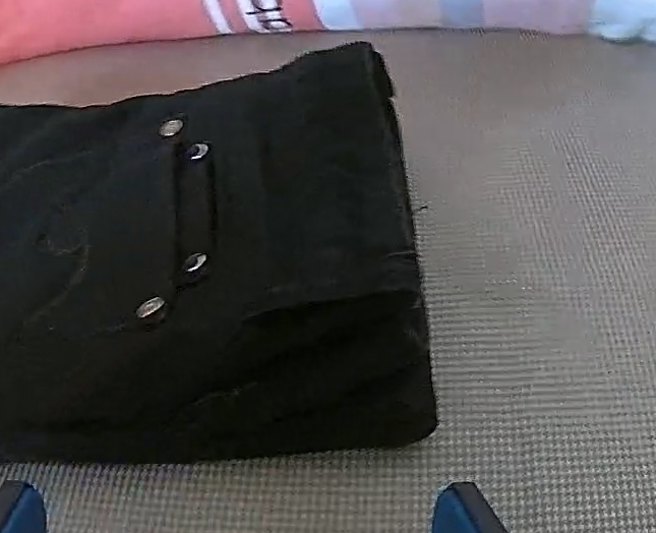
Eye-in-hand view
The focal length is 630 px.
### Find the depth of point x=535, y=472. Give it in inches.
8.1 inches

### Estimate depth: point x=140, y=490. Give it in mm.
206 millimetres

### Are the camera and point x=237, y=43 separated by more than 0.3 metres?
yes

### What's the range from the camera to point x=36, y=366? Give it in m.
0.208 metres

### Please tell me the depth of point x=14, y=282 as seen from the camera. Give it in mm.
247 millimetres

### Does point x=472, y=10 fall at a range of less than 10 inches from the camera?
no

